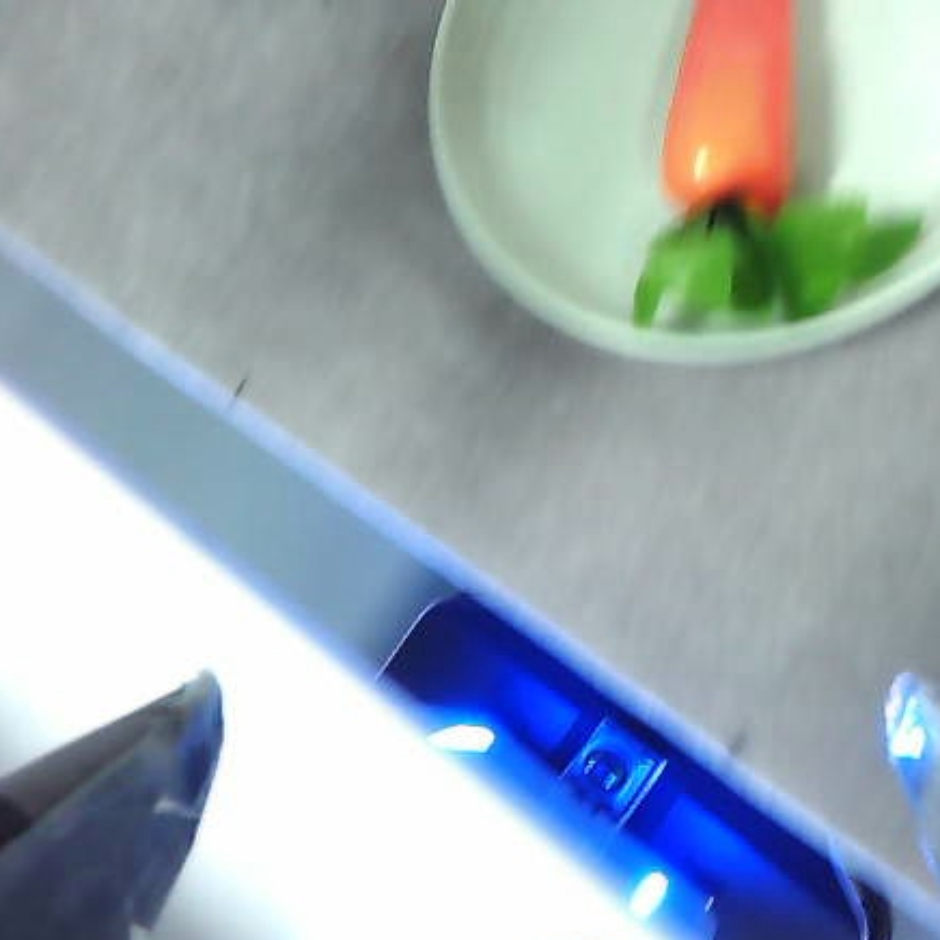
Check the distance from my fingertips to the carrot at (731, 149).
Around 7.8 inches, I'd say.

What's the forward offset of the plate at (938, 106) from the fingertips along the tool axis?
8.1 inches in the pointing direction.

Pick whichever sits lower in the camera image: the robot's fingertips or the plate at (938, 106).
In the camera image, the robot's fingertips appear lower than the plate at (938, 106).

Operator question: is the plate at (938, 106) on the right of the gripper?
yes

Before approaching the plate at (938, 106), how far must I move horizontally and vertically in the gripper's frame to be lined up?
It's 4.5 inches to the right and 3.2 inches up.

